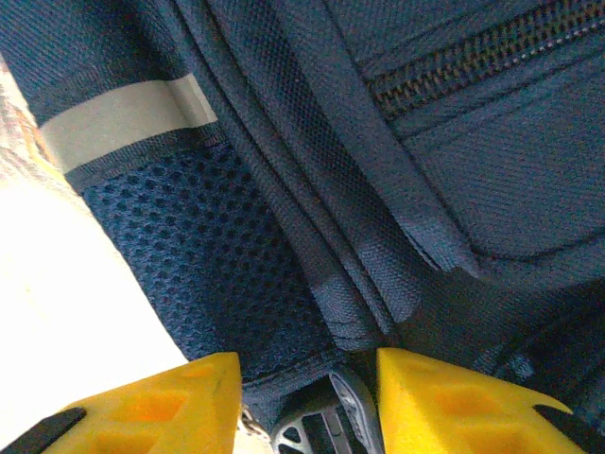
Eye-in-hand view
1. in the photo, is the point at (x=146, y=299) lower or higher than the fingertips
Higher
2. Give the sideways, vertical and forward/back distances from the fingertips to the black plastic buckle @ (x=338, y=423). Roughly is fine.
Right 9 millimetres, down 19 millimetres, back 1 millimetre
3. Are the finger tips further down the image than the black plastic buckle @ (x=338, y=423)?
No
